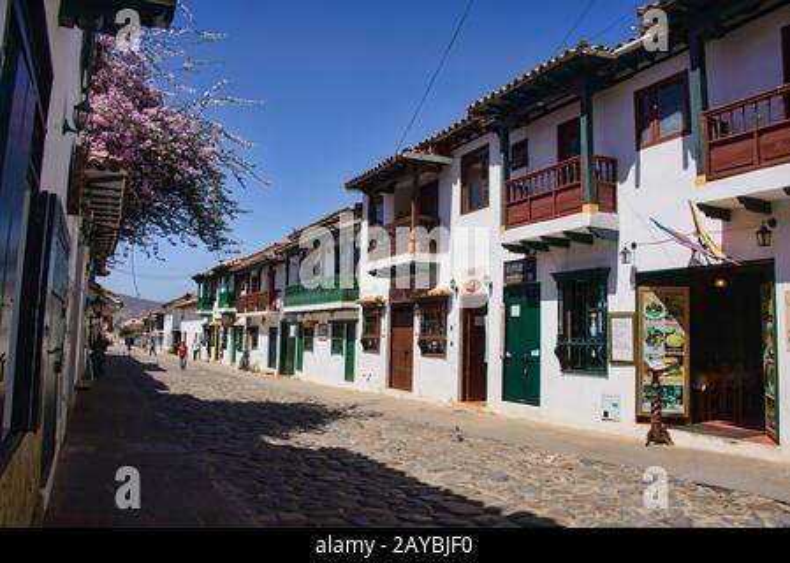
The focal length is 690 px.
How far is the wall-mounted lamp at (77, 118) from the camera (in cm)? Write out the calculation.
Endpoints: (84, 98), (84, 131)
True size ≈ 30.9 cm
Size in the image = 131 − 98 = 33 px
Depth = focal length × true size ÷ size in the image = 690 × 30.9 ÷ 33 = 646.1 cm
